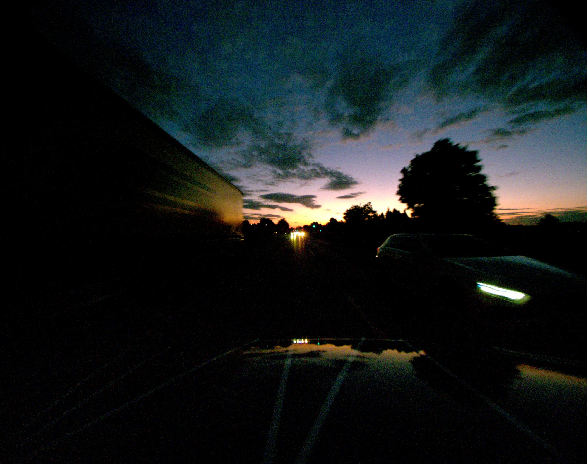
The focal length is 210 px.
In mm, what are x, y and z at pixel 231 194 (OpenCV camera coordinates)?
(-3126, -1963, 10200)

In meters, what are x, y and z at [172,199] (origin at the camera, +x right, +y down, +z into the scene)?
(-3.11, -0.88, 5.25)

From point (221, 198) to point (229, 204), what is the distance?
1122 millimetres

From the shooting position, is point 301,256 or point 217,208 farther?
point 301,256

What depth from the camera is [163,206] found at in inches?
191

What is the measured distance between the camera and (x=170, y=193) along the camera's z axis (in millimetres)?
5166

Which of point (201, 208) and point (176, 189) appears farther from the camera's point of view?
point (201, 208)

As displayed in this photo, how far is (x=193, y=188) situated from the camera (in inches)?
249

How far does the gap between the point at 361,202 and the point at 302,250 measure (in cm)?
5407

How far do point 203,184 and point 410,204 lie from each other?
105 feet

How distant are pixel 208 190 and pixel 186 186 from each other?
5.03 feet

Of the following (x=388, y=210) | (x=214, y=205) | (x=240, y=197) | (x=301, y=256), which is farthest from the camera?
(x=388, y=210)

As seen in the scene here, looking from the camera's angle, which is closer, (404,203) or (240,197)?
(240,197)

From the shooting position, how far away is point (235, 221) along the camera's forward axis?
10.9 metres

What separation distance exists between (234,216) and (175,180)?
17.5ft

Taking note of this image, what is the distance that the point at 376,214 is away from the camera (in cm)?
6250

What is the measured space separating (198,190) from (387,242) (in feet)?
20.0

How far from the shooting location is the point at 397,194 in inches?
1256

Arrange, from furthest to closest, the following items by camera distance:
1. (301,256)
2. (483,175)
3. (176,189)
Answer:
(483,175), (301,256), (176,189)

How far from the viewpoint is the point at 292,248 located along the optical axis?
1969 cm

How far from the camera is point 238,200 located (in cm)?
1140

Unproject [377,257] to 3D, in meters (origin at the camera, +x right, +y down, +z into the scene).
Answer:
(2.47, 0.70, 6.16)

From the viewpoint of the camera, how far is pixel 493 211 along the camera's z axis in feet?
79.0
